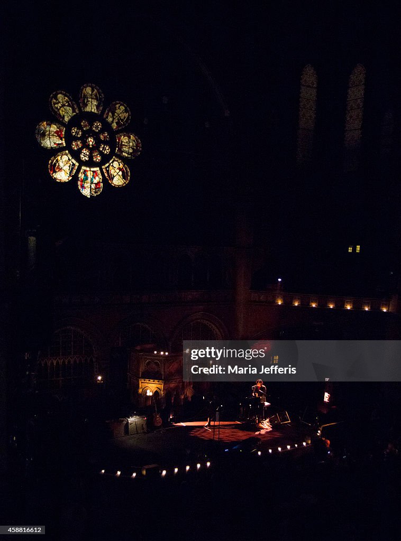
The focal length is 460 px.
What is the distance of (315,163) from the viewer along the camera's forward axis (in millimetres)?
22078

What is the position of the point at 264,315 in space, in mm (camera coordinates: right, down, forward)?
(3011, 2119, 21312)

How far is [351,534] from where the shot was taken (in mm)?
8016

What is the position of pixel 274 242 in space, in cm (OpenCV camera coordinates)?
(361, -135, 2211)

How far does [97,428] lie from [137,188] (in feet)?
33.9

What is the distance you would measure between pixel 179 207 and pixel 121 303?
524 cm

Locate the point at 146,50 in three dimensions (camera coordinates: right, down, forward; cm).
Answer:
(-235, -964, 1995)

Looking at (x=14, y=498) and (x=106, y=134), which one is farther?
(x=106, y=134)

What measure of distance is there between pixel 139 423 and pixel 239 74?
51.6 feet

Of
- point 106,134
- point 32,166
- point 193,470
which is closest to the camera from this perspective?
point 193,470

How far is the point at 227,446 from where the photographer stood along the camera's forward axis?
555 inches

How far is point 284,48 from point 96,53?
8.56 meters

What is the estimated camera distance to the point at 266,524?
841 centimetres

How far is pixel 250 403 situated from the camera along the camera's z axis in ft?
56.0

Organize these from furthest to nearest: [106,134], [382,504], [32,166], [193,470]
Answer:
[106,134] > [32,166] > [193,470] > [382,504]

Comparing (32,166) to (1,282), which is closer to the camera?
(1,282)

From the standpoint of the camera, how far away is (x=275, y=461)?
10.8m

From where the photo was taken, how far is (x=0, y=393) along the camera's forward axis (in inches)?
345

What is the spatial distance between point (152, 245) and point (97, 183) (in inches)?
140

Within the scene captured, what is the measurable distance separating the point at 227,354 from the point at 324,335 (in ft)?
15.5

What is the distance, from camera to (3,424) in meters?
8.81

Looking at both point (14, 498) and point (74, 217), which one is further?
point (74, 217)

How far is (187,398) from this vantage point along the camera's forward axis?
20.2 meters
